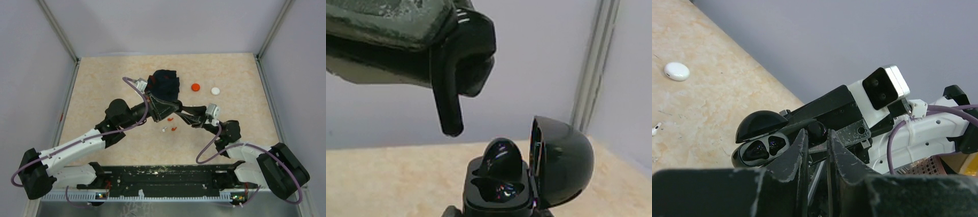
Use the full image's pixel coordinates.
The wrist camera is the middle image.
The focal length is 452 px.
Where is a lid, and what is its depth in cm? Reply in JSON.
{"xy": [561, 162], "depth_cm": 12.9}
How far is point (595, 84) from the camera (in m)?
0.97
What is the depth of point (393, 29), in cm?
10.6
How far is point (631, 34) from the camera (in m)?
0.88
